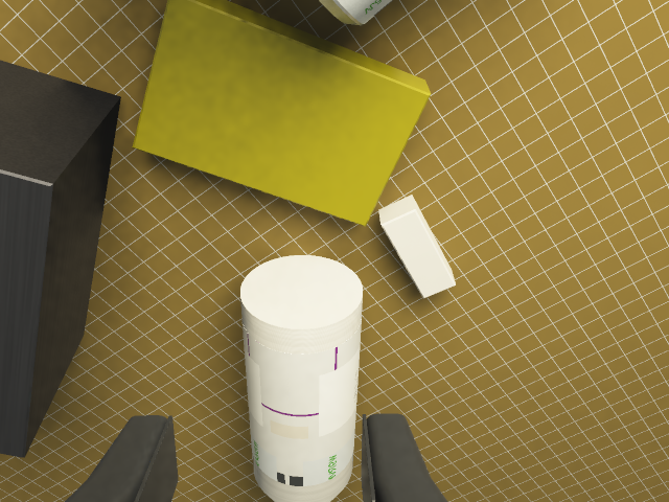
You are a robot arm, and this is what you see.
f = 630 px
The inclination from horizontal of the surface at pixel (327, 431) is 27°.
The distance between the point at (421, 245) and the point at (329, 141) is 7 cm.
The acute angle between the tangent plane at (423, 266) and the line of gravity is 90°.
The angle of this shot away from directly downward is 33°.
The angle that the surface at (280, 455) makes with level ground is 21°.
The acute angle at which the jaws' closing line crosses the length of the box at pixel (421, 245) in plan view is 62°.
